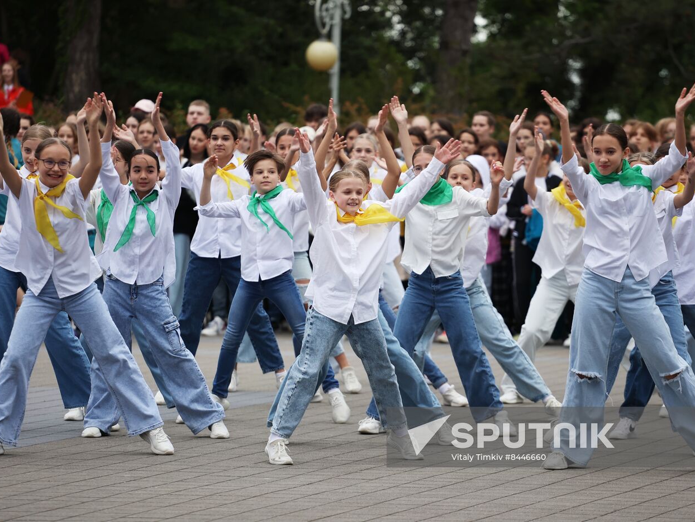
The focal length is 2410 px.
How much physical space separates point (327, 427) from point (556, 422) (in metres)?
2.05

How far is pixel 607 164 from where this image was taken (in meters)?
13.1

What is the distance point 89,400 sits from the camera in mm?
15274

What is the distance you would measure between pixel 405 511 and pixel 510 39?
52509 millimetres

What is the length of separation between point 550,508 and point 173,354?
3.84 m

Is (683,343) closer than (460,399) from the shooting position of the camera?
Yes

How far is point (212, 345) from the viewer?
24.9 m

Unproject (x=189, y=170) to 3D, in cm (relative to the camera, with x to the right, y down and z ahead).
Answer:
(-120, -68, 1819)

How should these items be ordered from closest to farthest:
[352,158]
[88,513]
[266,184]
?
[88,513]
[266,184]
[352,158]

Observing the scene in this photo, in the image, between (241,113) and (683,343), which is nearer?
(683,343)

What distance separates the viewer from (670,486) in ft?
40.8

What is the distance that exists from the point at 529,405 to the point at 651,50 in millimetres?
40425

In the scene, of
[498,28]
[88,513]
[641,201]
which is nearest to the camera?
[88,513]

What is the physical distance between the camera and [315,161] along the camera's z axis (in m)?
14.7

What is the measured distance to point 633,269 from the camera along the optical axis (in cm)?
1305

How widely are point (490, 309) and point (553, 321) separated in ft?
4.72

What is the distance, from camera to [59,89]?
46.3 m

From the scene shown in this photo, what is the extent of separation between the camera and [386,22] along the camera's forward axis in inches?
2479

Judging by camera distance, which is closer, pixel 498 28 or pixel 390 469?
pixel 390 469

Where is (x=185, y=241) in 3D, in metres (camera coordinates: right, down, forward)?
(-1.64, -0.20, 24.36)

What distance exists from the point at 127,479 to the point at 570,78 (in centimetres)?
5096

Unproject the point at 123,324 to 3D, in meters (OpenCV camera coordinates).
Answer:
(-1.39, 0.40, 14.93)

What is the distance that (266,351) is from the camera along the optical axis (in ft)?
58.0
